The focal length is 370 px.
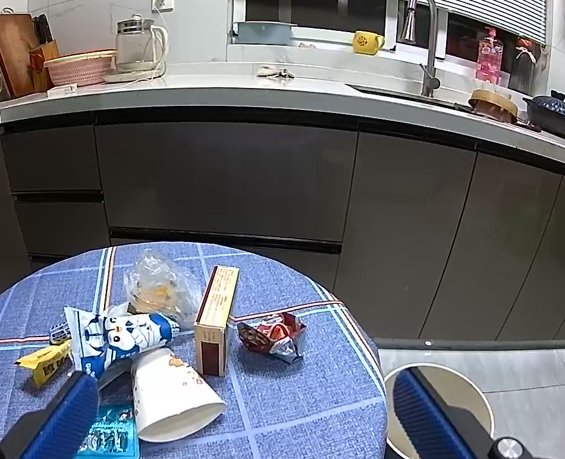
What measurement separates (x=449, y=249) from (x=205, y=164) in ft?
2.37

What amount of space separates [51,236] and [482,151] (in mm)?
1301

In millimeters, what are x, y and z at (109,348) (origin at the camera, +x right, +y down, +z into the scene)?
(-153, 104, 286)

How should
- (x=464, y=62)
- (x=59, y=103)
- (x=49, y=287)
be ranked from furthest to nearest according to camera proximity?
(x=464, y=62) → (x=59, y=103) → (x=49, y=287)

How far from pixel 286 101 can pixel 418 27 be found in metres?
0.96

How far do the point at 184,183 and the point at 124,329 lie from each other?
67.1cm

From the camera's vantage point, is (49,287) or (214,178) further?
(214,178)

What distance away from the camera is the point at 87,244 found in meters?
1.02

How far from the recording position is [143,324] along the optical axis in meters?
0.31

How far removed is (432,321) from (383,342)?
182 millimetres

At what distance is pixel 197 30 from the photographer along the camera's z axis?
1252 millimetres

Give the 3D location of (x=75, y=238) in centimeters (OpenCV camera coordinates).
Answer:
(-63.9, 1.5, 100.7)

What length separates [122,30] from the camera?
1076 mm

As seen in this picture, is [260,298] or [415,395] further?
[260,298]

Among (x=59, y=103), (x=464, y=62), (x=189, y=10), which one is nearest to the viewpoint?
(x=59, y=103)

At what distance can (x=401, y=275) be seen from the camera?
1043 mm

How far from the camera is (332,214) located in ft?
3.15

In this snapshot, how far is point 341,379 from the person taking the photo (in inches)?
14.58

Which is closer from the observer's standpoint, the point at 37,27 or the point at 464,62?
the point at 37,27

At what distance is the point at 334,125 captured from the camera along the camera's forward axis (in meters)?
0.85

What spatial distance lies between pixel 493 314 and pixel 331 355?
3.270 feet

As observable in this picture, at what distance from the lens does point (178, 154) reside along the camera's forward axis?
891 mm

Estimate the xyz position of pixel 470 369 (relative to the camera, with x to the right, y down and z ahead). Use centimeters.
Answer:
(68.5, 47.5, 111.1)
